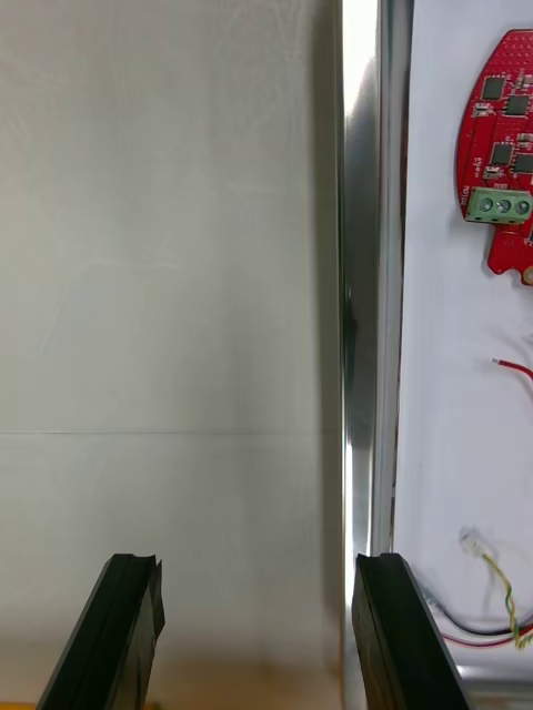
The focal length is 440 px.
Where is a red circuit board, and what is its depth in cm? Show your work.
Location: (510, 156)
Opposite edges: (494, 50), (494, 272)
Apparent size = 272 − 50 = 222 px
Real size ≈ 6.8 cm
Distance = focal length × real size / apparent size = 440 × 6.8 / 222 = 13.5 cm
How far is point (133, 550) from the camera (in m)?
0.210
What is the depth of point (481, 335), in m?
0.162
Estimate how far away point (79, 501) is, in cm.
20.2
